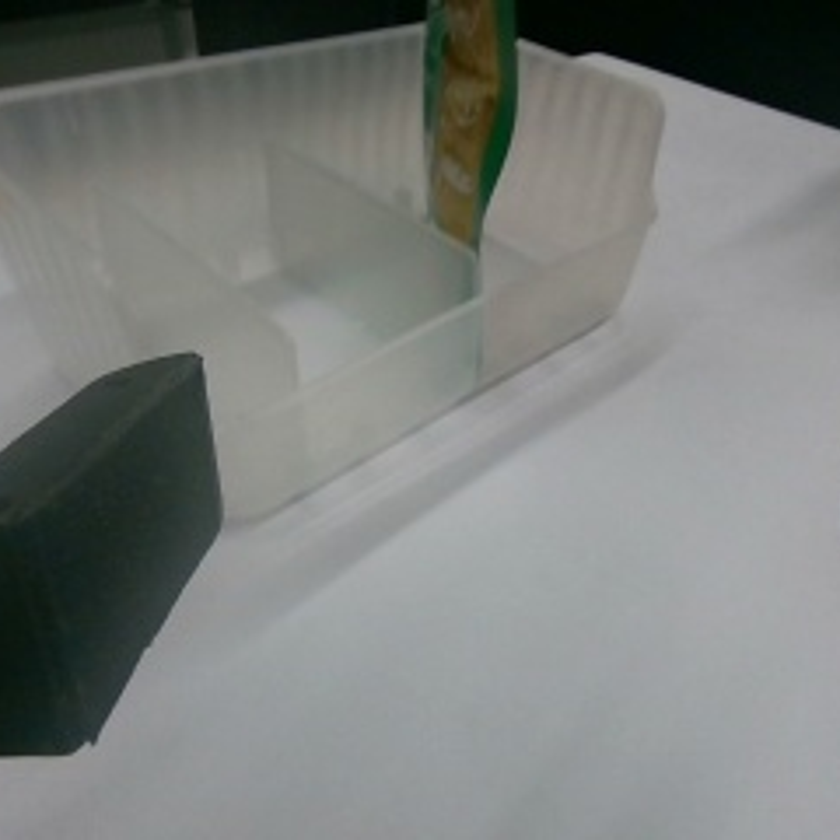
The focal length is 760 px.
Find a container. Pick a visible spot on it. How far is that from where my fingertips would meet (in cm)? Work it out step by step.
Where the fingertips would meet: at (520, 387), depth ≈ 10.8 cm
Container: at (201, 187), depth ≈ 30.5 cm
Ahead = object depth − fingertip depth = 30.5 − 10.8 = 19.7 cm
Right of the fingertips ≈ -12.0 cm
Down from the fingertips ≈ -8.9 cm
Distance = √(ahead² + right² + down²) = √(19.7² + (-12.0)² + (-8.9)²) = 24.7 cm
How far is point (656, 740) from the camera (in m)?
0.197
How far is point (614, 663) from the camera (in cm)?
21.3
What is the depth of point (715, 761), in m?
0.194
